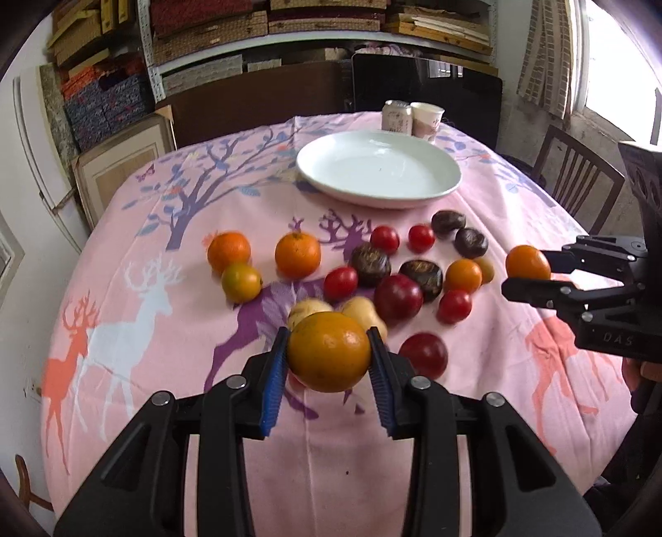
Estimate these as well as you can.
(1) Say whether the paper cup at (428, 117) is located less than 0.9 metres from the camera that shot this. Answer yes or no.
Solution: Yes
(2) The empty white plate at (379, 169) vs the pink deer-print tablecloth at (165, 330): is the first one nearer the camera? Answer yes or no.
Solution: No
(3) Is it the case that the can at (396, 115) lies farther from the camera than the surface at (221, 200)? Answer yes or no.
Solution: Yes
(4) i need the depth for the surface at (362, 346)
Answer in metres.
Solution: 0.101 metres
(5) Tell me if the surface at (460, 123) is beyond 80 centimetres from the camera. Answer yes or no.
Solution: Yes
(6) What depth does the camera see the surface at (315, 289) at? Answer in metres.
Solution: 0.240 metres
